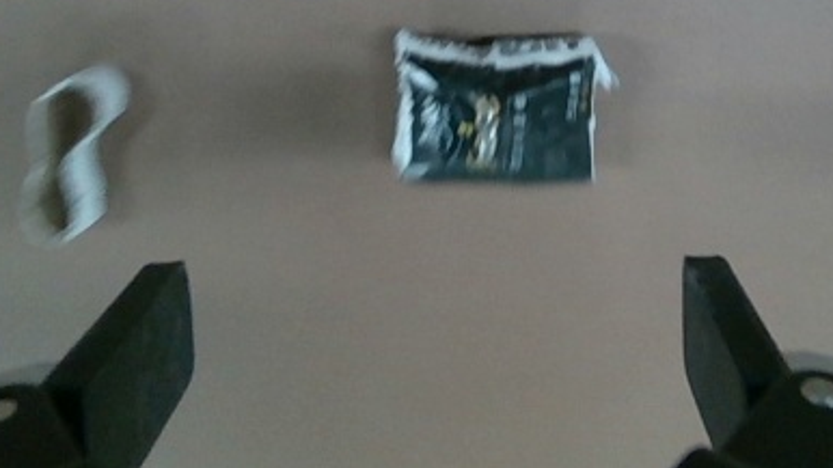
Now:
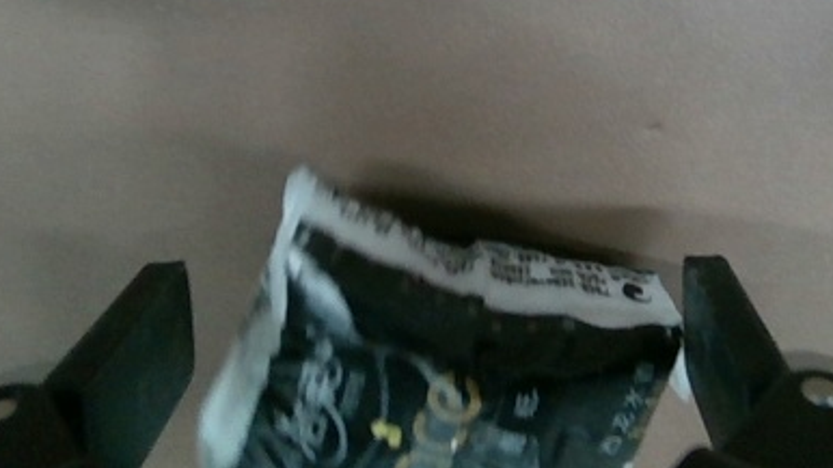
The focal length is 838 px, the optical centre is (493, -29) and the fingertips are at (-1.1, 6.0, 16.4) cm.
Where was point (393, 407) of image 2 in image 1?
[464, 116]
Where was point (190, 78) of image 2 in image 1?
out of view
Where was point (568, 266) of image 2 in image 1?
[540, 41]
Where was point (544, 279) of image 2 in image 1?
[527, 50]
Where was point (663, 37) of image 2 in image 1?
out of view
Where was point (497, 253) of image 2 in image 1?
[504, 44]
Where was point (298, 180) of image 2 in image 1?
[401, 34]
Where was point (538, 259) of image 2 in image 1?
[525, 42]
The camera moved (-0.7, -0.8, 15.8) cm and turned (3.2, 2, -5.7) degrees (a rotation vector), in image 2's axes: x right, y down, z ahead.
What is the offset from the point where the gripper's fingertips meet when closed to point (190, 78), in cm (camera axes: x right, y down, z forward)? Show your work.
Same point in image 1: out of view, so can't triangulate
Estimated depth ≈ 16.2 cm
Right of the camera = (x − centre x) × depth / focal length = (190 − 493) × 16.2 / 838 = -5.9 cm
Down from the camera = (y − centre y) × depth / focal length = (78 − (-29)) × 16.2 / 838 = 2.1 cm
From the fingertips = (right, down, depth) − fingertips = (-5.9, 2.1, 16.2) − (-1.1, 6.0, 16.4) = (-4.8, -3.9, -0.2) cm
Between the fingers? no
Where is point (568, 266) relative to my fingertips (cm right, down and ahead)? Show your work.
Same point in image 1: (540, 41)
Lens distortion: small
Corrected for the turn = (540, 41) rotated by (-3.2, -2, 5.7) degrees = (501, 91)
Parallax in y = 91 − 266 = -175 px
Pixels from centre = 91 − (-29) = 120 px
Depth = (focal length × move down − pixels from centre × move ahead) / parallax = (838 × (-0.8) − 120 × 15.8) / (-175) = (-670.4 − 1896) / (-175) = -2566.4 / (-175) = 14.7 cm
Right of the camera = (x − centre x) × depth / focal length = (568 − 493) × 14.7 / 838 = 1.3 cm
Down from the camera = (y − centre y) × depth / focal length = (266 − (-29)) × 14.7 / 838 = 5.2 cm
From the fingertips = (right, down, depth) − fingertips = (1.3, 5.2, 14.7) − (-1.1, 6.0, 16.4) = (2.4, -0.8, -1.7) cm
Between the fingers? maybe
